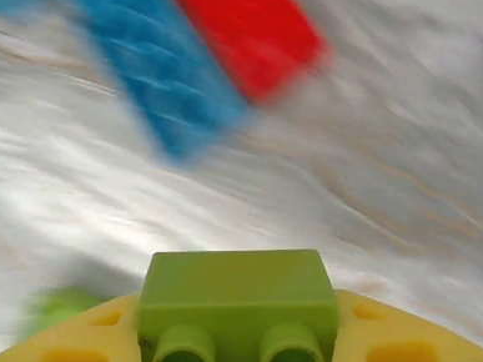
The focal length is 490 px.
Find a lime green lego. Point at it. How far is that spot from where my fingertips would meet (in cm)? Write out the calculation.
Where the fingertips would meet: at (234, 321), depth ≈ 9.3 cm
Lime green lego: at (236, 328), depth ≈ 7.5 cm
Forward = object depth − fingertip depth = 7.5 − 9.3 = -1.8 cm
Right of the fingertips ≈ 0.0 cm
Down from the fingertips ≈ -0.6 cm
Total distance = √(forward² + right² + down²) = √((-1.8)² + 0.0² + (-0.6)²) = 1.9 cm
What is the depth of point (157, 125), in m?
0.167
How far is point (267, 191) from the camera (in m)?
0.180
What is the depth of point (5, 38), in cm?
20.2
